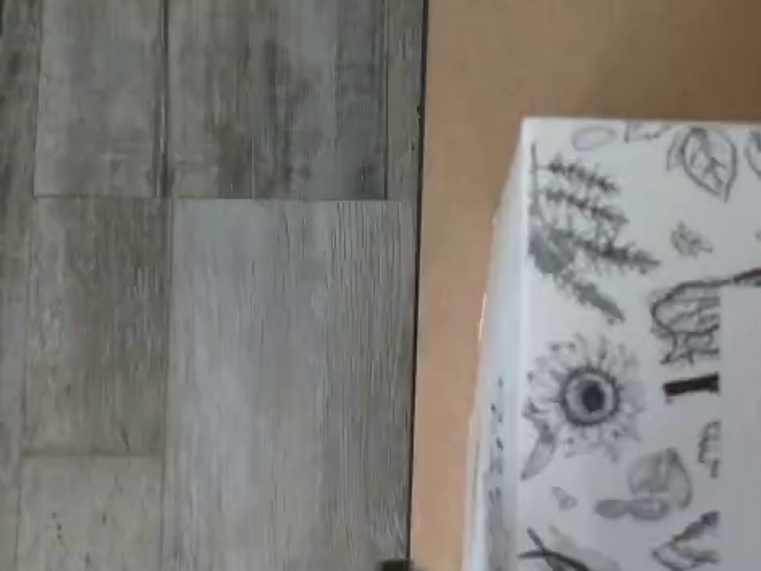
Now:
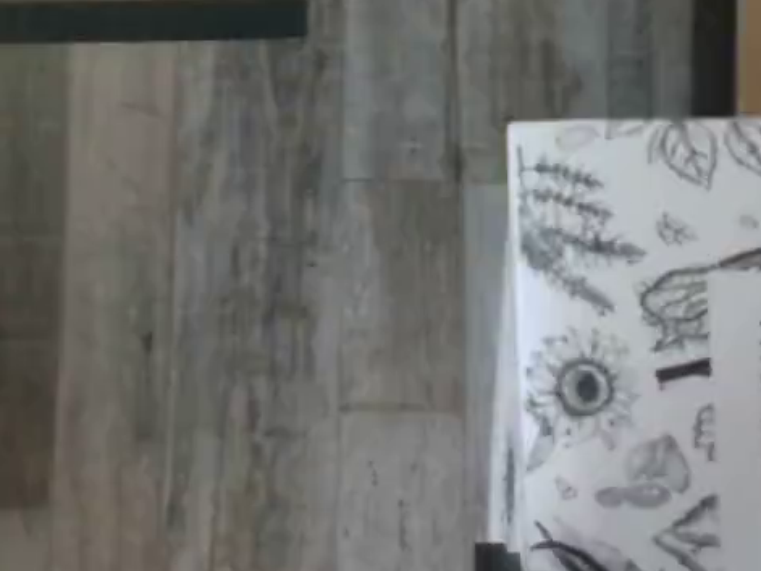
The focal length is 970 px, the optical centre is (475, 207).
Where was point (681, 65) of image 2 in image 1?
[418, 71]
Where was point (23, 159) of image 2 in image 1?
out of view
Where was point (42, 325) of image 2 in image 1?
out of view
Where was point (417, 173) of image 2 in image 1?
[120, 188]
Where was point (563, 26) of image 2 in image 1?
[288, 27]
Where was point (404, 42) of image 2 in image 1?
[110, 42]
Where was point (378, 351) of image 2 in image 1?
[68, 389]
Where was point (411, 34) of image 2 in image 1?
[117, 33]
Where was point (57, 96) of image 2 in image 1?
out of view
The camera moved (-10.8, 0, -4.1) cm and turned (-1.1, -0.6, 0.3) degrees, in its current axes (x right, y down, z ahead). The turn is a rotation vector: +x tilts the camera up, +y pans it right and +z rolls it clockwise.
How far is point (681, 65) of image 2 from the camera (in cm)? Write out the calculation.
In image 1: (418, 71)
Lens distortion: small
Without the rotation = (418, 71) rotated by (1.1, 0.6, -0.3) degrees = (427, 52)
Parallax in x = 427 − 681 = -254 px
Pixels from centre = 427 − 475 = -48 px
Depth = (focal length × move right − pixels from centre × move ahead) / parallax = (970 × (-10.8) − (-48) × (-4.1)) / (-254) = (-10476 − 196.8) / (-254) = -10672.8 / (-254) = 42.0 cm
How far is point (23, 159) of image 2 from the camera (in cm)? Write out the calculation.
In image 1: out of view, so can't triangulate
Depth ≈ 42.1 cm
